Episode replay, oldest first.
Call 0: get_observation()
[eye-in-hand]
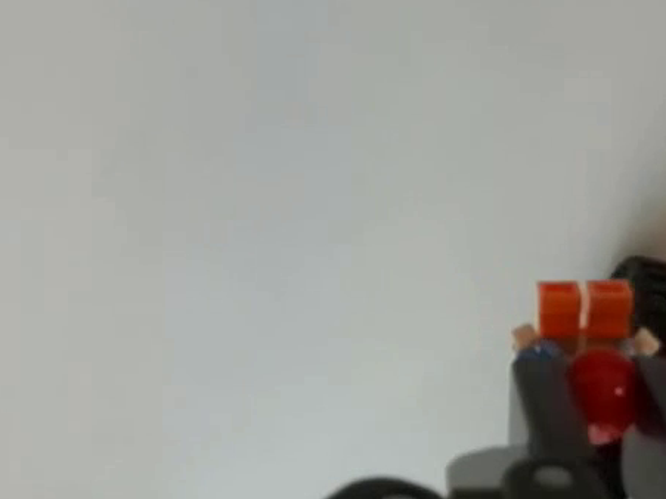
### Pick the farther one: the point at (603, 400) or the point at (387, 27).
the point at (387, 27)

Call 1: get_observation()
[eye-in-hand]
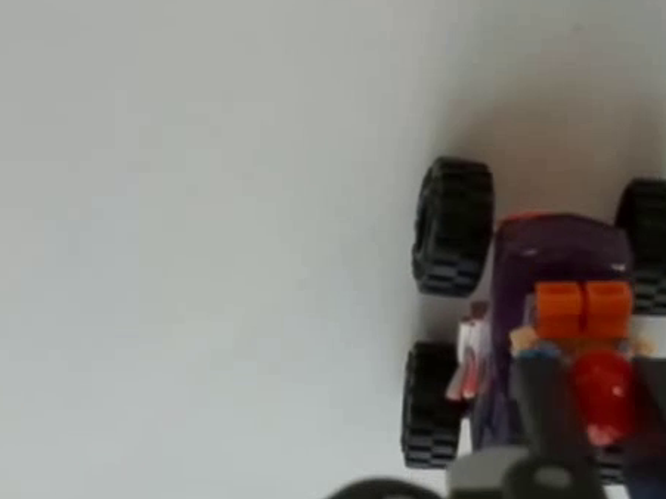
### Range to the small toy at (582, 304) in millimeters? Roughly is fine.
179 mm

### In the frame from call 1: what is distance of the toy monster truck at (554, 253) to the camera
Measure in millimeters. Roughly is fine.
188 mm

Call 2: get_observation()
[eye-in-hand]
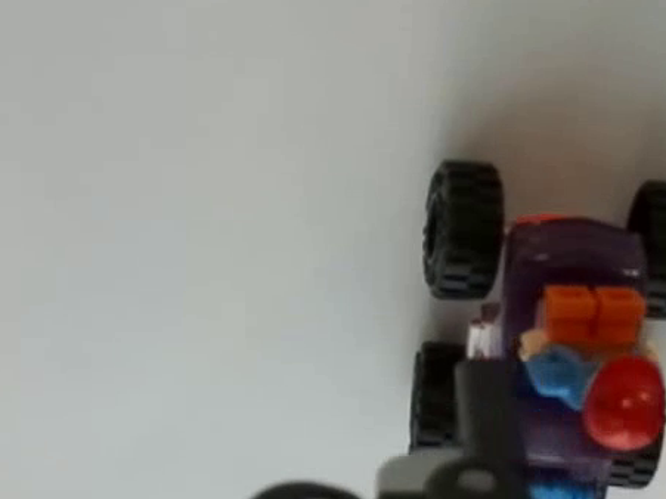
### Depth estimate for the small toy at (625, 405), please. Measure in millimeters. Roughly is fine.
169 mm

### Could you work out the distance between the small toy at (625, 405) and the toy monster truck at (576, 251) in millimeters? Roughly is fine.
30 mm

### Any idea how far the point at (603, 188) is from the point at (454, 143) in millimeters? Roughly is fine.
32 mm

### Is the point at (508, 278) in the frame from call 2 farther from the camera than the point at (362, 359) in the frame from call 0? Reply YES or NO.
NO

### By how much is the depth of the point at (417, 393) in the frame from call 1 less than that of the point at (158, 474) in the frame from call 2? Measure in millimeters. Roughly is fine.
35 mm

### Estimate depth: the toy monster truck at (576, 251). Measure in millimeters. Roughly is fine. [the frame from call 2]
186 mm

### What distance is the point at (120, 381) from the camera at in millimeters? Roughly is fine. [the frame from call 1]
251 mm

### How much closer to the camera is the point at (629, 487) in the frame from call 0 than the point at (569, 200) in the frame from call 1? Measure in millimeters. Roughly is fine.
63 mm

